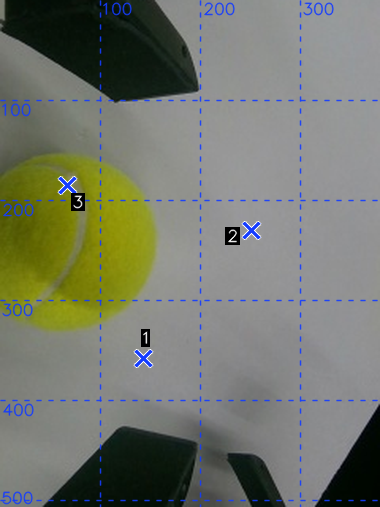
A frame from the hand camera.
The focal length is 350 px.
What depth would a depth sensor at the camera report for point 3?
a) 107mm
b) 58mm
a) 107mm

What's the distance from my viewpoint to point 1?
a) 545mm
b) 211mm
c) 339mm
b) 211mm

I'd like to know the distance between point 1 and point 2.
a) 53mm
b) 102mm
b) 102mm

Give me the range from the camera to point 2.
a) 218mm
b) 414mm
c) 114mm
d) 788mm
a) 218mm

